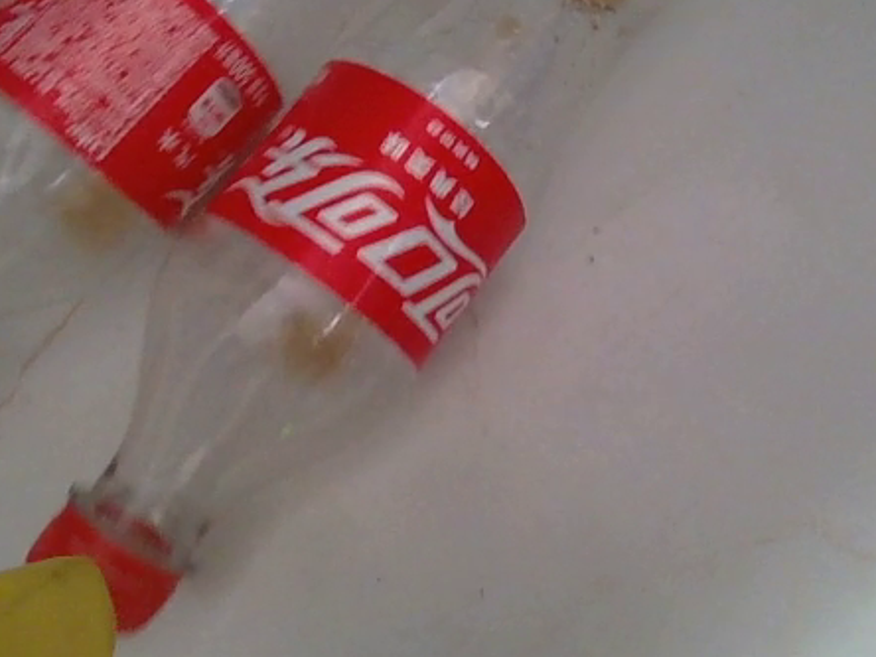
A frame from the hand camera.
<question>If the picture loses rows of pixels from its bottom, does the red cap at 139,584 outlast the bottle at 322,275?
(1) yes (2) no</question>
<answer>2</answer>
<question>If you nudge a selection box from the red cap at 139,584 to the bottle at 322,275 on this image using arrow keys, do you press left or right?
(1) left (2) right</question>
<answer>2</answer>
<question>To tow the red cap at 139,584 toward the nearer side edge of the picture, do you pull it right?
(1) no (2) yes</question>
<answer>1</answer>
